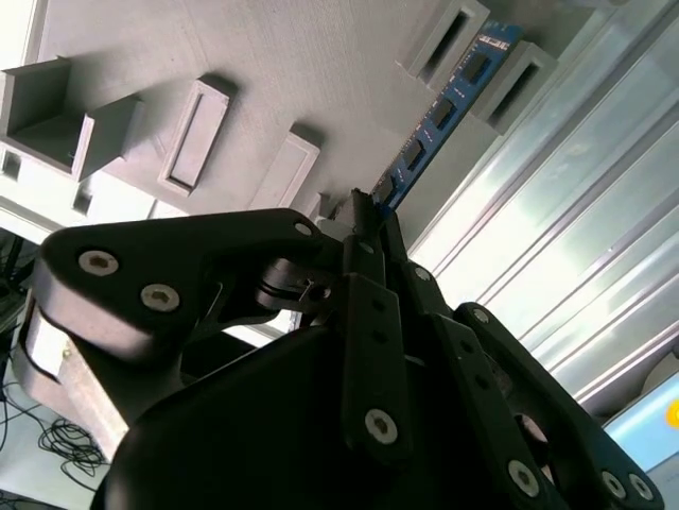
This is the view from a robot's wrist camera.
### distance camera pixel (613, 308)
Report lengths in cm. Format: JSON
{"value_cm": 26.5}

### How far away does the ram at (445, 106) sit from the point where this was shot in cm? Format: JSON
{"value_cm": 14.1}

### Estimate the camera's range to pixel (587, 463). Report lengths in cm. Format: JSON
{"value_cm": 8.3}

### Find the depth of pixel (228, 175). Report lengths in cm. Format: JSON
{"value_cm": 22.1}

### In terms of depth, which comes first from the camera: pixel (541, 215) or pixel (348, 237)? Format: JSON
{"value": "pixel (348, 237)"}

